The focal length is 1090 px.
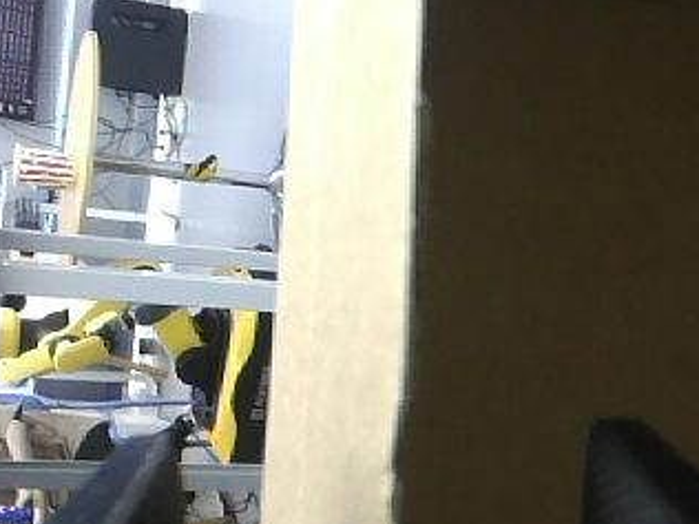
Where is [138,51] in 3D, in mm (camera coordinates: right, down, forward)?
(-1156, -1154, 5982)

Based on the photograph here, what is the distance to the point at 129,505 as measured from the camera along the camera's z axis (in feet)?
0.327

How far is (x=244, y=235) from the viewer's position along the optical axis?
449.9cm

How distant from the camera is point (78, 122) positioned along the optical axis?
362.7 cm

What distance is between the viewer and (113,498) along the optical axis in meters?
0.100

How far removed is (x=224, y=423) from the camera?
3.832 m

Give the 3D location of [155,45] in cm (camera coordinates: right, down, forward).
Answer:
(-106.5, -119.7, 601.0)

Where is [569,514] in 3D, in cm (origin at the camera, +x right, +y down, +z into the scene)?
(3.7, 4.2, 18.5)

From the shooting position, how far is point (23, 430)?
188.18 inches

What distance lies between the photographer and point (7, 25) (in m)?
5.893

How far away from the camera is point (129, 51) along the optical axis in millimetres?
5970

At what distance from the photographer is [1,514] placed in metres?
3.969
